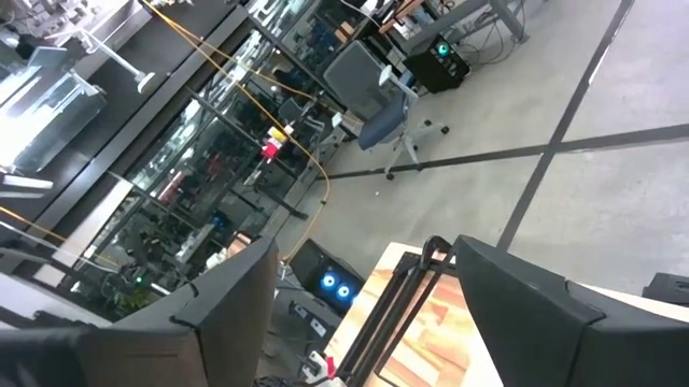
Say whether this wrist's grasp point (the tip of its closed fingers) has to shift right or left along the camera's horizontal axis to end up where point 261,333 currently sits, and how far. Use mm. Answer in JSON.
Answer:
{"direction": "left", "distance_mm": 32}

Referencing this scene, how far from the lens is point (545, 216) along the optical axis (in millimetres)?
1637

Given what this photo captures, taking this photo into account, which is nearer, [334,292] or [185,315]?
[185,315]

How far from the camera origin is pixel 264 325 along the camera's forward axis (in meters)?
0.093

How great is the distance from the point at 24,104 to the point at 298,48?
9.582 ft

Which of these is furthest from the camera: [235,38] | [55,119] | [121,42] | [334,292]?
[235,38]

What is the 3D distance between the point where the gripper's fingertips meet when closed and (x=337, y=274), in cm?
200.1

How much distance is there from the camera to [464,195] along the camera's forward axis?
7.251 ft

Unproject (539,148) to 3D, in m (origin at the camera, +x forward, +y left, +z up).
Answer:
(1.958, -1.109, 0.230)

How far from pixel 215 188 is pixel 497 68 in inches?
139.99

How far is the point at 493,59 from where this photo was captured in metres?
3.102

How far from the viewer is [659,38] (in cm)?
181.5

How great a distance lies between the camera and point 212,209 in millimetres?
4591

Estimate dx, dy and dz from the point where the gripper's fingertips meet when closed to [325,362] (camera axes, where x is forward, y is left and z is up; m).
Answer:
(0.647, 0.047, -0.356)

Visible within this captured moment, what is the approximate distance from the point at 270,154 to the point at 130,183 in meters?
1.838

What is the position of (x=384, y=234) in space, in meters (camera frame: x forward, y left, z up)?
(2.656, -0.320, -0.340)

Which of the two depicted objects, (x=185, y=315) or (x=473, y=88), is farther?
(x=473, y=88)

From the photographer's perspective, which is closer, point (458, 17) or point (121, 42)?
point (458, 17)

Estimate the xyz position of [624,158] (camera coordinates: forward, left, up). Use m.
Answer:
(1.517, -1.235, 0.137)

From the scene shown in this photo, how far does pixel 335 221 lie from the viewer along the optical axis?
351.5 cm

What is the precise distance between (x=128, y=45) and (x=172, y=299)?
5.152m

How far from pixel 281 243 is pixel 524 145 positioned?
305.3 centimetres

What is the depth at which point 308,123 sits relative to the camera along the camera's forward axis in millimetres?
4867

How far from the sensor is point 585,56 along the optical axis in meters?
2.183

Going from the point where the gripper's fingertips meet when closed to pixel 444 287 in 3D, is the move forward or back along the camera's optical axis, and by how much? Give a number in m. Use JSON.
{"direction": "forward", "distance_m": 0.559}

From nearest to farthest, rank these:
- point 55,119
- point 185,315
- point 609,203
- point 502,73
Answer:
point 185,315 < point 609,203 < point 502,73 < point 55,119

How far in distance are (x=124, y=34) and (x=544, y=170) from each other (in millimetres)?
4419
